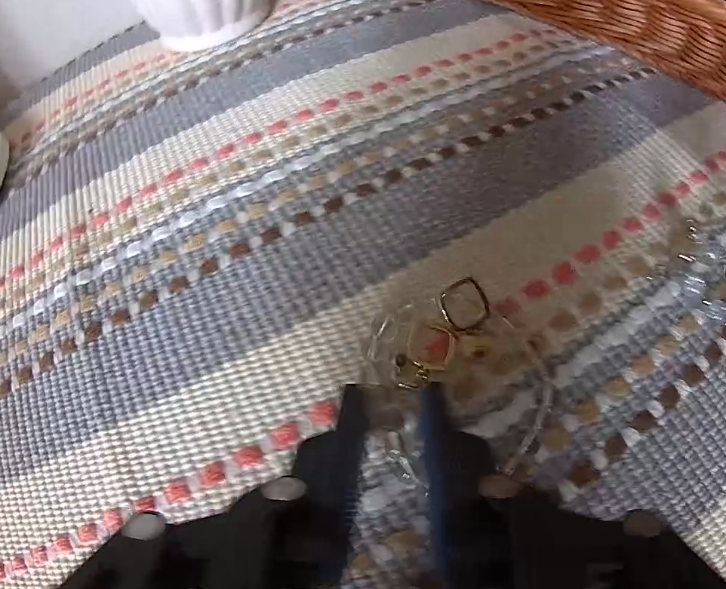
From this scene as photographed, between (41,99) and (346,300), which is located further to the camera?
(41,99)

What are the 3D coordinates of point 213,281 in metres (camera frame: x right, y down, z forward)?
(-0.053, -0.004, 0.159)

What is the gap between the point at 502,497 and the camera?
7.6 centimetres

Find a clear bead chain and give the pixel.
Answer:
(399, 463)

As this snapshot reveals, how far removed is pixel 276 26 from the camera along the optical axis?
249 millimetres

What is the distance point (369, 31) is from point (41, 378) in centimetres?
23.8

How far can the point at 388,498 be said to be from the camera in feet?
0.385

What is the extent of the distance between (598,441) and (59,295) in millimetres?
202

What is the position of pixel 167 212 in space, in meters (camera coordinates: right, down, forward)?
(-0.081, -0.033, 0.178)

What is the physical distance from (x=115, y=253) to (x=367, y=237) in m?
0.104

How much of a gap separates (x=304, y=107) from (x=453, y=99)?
2.71 inches

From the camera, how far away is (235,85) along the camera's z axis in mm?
219

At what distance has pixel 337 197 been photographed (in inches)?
6.76

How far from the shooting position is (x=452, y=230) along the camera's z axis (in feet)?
0.523

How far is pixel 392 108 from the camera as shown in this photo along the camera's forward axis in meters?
0.196

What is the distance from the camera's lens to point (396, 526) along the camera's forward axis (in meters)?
0.114

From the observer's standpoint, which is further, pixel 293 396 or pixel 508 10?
pixel 508 10

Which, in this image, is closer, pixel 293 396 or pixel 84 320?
pixel 293 396
